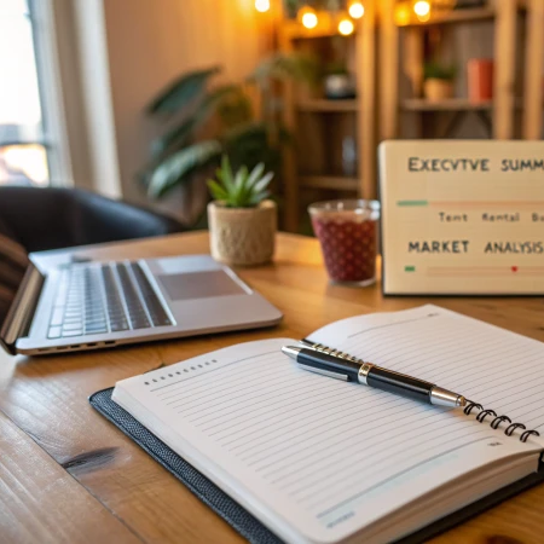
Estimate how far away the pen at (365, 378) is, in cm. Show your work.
Edges: (282, 349), (468, 404)
Physical size across the line of sight ~ 17.0 cm
Size in pixels = sqrt((468 - 282)**2 + (404 - 349)**2) = 194 px
Focal length ~ 640 px
Distance from the camera = focal length * physical size / size in pixels = 640 * 17.0 / 194 = 56.1 cm
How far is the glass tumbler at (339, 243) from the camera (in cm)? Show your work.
Edges: (343, 199), (343, 284)
Physical size across the line of sight ~ 12.8 cm
Size in pixels = 284 - 199 = 85 px
Distance from the camera = focal length * physical size / size in pixels = 640 * 12.8 / 85 = 96.4 cm
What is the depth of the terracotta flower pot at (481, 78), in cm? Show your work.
Edges: (479, 58), (479, 103)
Physical size across the line of sight ~ 19.0 cm
Size in pixels = 103 - 58 = 45 px
Distance from the camera = focal length * physical size / size in pixels = 640 * 19.0 / 45 = 270.2 cm
